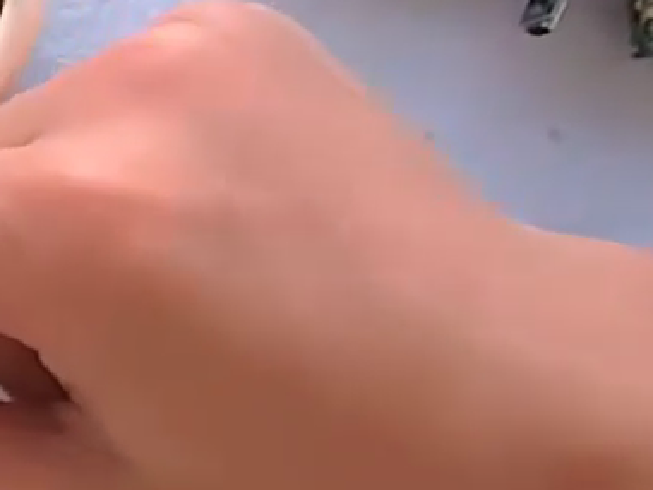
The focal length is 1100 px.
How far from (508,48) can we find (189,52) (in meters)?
0.106

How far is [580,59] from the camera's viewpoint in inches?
8.99

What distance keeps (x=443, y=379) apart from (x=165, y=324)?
1.45 inches

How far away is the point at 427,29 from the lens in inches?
8.84

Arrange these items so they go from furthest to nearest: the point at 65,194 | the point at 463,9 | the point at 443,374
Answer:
1. the point at 463,9
2. the point at 443,374
3. the point at 65,194

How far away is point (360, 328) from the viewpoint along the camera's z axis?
136 millimetres

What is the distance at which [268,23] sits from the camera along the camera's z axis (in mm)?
159

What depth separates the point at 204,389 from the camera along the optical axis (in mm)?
133

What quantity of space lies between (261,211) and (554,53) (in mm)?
113

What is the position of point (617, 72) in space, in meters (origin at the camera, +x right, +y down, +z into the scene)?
(0.058, -0.035, 0.231)

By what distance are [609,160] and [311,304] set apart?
0.120m

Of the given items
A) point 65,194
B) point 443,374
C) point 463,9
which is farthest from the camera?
point 463,9

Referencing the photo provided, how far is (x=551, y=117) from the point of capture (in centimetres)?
23.0

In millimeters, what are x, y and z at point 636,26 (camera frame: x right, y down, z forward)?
(61, -44, 229)

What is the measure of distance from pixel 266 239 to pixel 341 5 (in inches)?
3.93

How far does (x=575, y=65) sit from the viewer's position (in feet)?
0.750

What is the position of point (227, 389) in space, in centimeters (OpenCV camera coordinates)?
(-1.2, 1.7, 13.3)

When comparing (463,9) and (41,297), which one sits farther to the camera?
(463,9)

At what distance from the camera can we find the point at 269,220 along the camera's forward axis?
13.3 centimetres

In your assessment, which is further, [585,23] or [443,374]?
[585,23]

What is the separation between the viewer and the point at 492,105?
22.8 cm

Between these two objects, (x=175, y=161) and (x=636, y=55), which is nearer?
(x=175, y=161)
